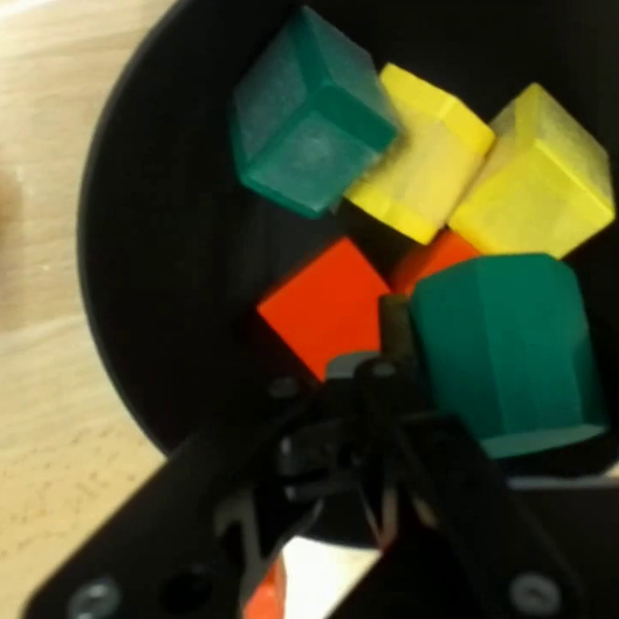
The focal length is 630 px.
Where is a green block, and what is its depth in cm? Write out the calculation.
Pixel: (516, 344)
Edge pixels: (484, 256), (533, 453)
Size in pixels = √((533 - 484)² + (453 - 256)²) = 203 px
Physical size ≈ 4.6 cm
Depth = focal length × physical size / size in pixels = 630 × 4.6 / 203 = 14.3 cm
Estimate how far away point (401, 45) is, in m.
0.202
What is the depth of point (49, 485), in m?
0.238
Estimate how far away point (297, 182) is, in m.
0.168
